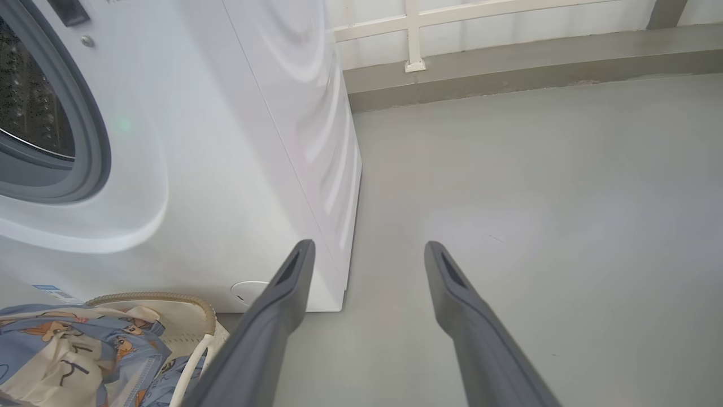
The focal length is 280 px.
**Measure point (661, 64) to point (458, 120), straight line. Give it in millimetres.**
657mm

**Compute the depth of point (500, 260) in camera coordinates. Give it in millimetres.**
505mm

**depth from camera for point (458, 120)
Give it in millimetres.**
859mm

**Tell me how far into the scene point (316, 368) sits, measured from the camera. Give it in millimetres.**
437mm

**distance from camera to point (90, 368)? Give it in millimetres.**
328mm

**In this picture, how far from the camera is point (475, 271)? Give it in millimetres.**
500mm

